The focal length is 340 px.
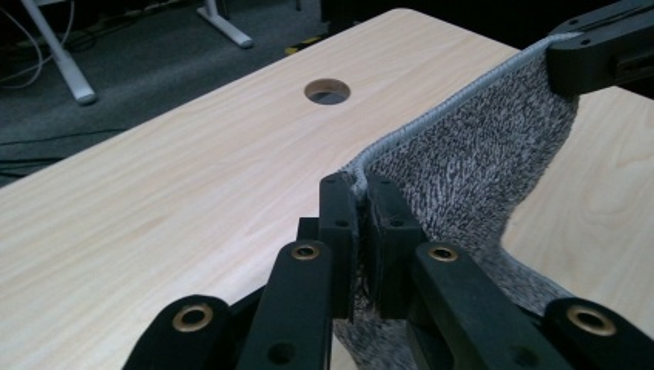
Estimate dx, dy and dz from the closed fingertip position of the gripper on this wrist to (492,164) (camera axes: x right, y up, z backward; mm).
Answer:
(62, 17, -31)

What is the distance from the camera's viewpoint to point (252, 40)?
1.68 m

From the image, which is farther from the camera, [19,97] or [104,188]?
[19,97]

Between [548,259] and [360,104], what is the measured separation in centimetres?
21.6

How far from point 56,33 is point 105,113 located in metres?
0.73

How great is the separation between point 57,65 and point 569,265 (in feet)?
6.25

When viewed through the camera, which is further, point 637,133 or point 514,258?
point 637,133

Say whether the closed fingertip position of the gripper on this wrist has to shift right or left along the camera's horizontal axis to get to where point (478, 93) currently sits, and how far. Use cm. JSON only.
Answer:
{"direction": "right", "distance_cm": 5.1}

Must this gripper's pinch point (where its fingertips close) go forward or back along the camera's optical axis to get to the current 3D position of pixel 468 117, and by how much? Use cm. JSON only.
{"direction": "forward", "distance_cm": 2.1}

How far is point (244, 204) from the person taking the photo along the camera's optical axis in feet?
0.86

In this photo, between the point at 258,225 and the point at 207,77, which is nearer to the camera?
the point at 258,225

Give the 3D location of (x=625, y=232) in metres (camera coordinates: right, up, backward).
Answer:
(0.226, -0.035, -0.252)

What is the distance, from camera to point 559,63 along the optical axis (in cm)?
13.2

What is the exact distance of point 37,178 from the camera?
0.28 meters

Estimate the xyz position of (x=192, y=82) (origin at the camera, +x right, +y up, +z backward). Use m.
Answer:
(-0.586, 0.446, -1.447)

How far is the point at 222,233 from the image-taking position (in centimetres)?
24.4

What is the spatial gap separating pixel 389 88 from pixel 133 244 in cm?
28.6

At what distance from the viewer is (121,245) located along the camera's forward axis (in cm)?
23.5

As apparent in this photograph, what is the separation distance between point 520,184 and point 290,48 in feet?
5.19

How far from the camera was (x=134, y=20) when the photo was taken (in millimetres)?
1815

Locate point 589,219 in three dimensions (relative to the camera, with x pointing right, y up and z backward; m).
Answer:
(0.205, -0.027, -0.259)

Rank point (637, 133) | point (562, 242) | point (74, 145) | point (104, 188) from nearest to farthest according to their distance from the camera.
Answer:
1. point (562, 242)
2. point (104, 188)
3. point (637, 133)
4. point (74, 145)

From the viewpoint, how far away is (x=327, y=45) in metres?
0.43

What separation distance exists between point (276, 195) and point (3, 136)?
1451 mm

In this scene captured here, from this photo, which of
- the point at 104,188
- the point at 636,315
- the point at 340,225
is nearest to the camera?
the point at 340,225

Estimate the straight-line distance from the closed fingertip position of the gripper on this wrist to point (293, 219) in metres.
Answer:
0.14

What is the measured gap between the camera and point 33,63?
58.60 inches
